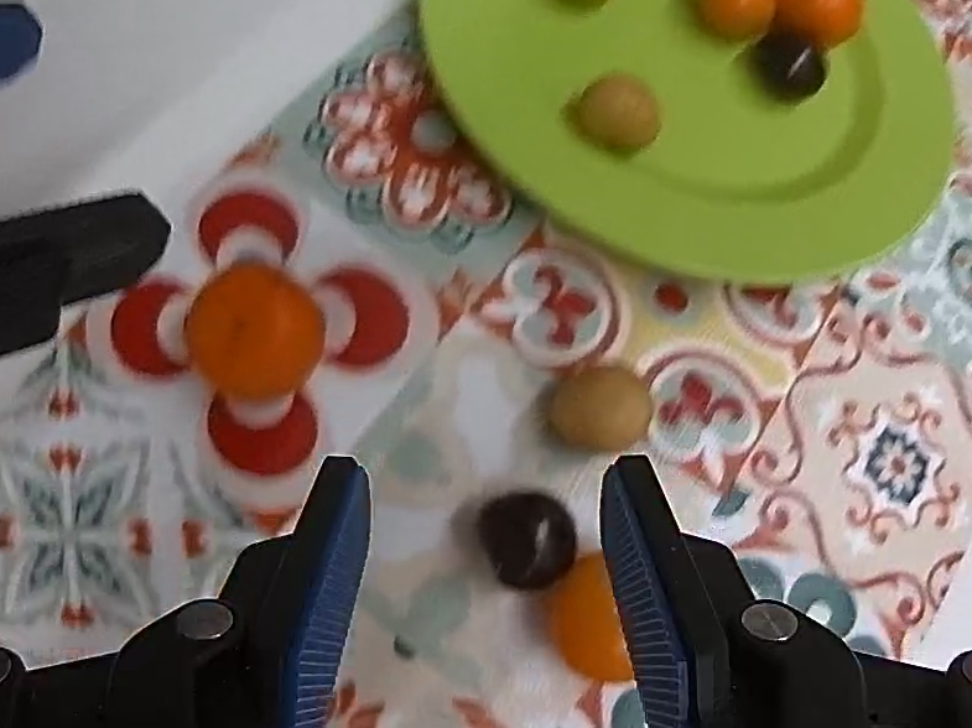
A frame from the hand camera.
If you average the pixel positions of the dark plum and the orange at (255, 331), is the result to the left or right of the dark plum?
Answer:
Left.
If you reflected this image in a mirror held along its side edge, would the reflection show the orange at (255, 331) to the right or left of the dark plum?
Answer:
Right.
